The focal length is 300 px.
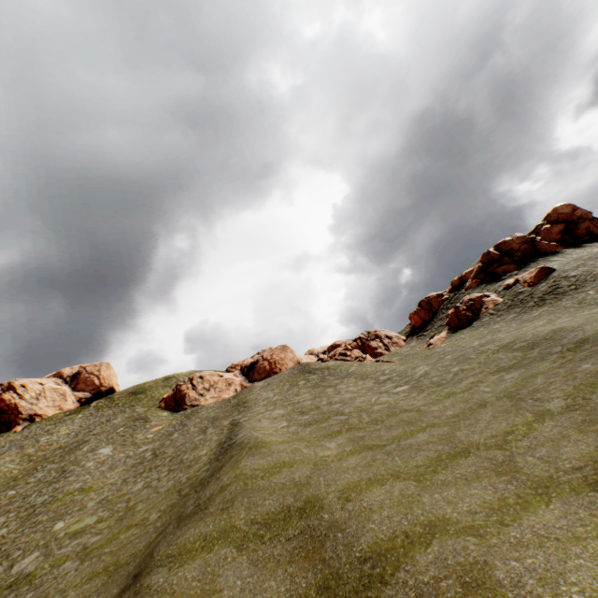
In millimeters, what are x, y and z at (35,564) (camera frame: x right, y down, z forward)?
(-13944, 14093, 15852)

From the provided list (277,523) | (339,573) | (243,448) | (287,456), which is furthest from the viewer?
(243,448)

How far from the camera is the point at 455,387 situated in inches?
707

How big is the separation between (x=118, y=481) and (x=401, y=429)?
23855 mm

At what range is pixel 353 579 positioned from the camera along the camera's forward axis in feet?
22.8

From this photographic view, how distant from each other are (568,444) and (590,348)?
25.4ft

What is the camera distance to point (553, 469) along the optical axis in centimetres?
805

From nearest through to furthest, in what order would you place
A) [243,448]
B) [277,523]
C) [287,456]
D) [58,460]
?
[277,523]
[287,456]
[243,448]
[58,460]

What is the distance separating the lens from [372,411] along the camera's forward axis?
18578 mm

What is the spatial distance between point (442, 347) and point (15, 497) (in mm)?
43646

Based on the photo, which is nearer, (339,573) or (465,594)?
(465,594)

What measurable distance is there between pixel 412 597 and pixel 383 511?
8.78 ft

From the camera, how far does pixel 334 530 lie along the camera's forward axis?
874cm

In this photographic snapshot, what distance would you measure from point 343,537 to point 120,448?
113 ft

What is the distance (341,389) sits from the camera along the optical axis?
2711 centimetres

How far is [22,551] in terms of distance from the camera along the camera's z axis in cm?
1803

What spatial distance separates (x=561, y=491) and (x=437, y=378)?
564 inches

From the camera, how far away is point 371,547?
7.53 m

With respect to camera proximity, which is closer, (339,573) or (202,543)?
(339,573)

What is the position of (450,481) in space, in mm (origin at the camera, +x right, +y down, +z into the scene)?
(4646, 5589, 9148)

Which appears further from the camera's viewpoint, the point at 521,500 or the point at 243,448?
the point at 243,448

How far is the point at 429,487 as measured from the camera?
920cm

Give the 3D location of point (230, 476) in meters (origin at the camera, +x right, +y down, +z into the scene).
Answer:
(-3.22, 8.35, 14.02)
